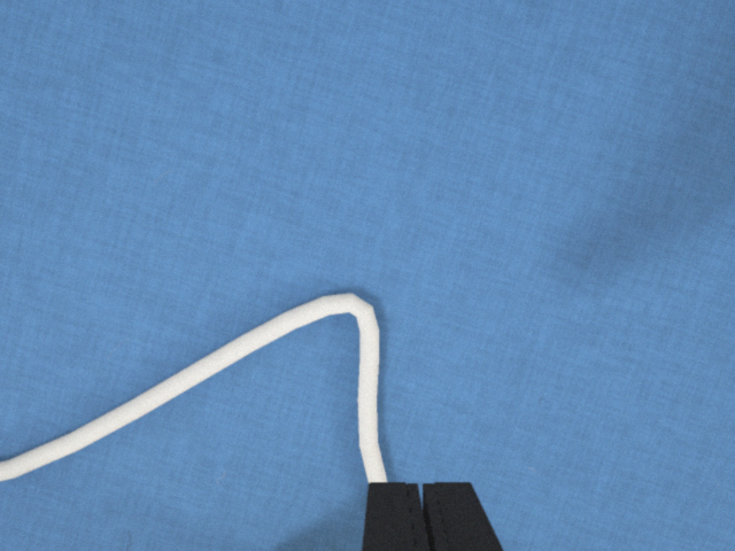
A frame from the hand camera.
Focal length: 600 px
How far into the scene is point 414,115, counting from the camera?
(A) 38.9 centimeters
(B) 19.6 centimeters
B
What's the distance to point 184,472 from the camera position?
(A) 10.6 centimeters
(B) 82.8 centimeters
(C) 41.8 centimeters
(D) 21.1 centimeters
D
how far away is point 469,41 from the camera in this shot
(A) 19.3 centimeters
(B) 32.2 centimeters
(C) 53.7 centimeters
A
